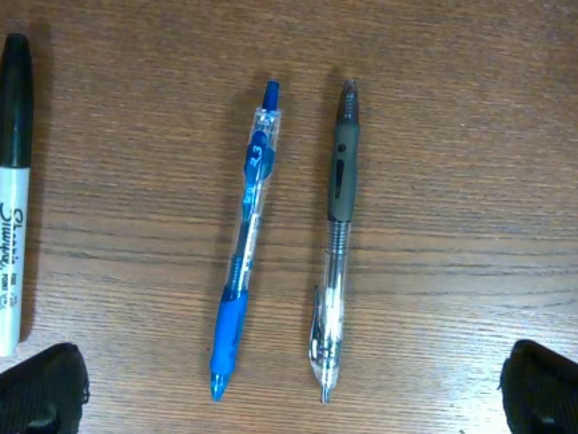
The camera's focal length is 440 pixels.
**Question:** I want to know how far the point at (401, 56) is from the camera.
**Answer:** 0.175 meters.

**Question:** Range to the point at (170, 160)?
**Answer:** 0.184 meters.

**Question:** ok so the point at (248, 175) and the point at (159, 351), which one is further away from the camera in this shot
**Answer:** The point at (159, 351).

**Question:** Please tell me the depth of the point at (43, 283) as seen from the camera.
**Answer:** 0.196 meters.

